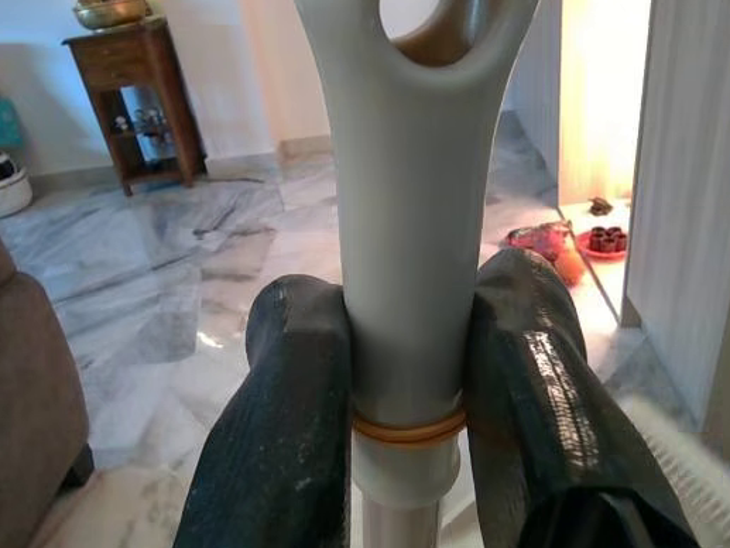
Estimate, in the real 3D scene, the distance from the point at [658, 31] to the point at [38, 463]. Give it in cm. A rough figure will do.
127 cm.

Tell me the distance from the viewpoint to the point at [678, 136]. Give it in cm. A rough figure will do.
91 cm.

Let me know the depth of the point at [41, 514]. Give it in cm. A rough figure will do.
101 cm.

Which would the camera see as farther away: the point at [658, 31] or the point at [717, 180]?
The point at [658, 31].

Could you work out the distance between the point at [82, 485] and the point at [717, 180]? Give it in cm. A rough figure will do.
123 cm.

